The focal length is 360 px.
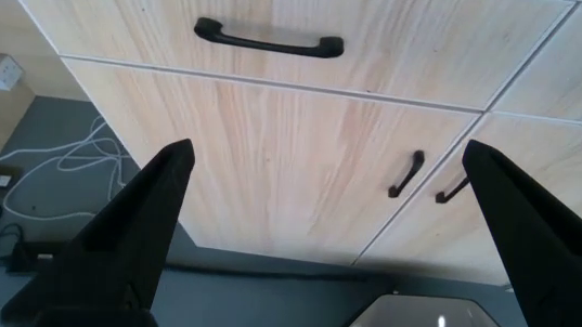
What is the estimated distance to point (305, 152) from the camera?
46.9 centimetres

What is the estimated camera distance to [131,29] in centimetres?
31.8

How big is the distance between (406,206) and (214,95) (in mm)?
361

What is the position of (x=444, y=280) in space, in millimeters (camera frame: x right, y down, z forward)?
(438, 333, 1003)

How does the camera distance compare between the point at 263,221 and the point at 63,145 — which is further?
the point at 63,145

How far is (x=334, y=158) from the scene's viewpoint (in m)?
0.474

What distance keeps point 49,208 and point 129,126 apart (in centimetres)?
78.2

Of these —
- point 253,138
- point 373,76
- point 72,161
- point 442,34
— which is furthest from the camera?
point 72,161

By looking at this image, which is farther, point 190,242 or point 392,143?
point 190,242

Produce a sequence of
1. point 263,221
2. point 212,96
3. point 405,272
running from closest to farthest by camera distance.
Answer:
point 212,96 → point 263,221 → point 405,272

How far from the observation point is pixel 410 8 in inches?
10.36

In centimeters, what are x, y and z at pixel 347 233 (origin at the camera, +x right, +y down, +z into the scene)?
(11.8, 14.4, 74.0)

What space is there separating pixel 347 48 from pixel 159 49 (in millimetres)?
172

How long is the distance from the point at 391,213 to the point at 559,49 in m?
0.384

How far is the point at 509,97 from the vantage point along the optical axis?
0.332 meters

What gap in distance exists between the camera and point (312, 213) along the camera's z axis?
2.161ft

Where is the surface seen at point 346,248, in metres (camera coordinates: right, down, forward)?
(0.131, 0.198, 0.839)

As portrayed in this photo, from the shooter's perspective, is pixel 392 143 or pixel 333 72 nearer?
pixel 333 72

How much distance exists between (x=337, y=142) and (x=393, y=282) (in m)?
0.702

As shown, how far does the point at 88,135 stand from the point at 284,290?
2.539ft

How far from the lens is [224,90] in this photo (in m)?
0.378

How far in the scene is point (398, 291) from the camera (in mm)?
987

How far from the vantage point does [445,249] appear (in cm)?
76.0
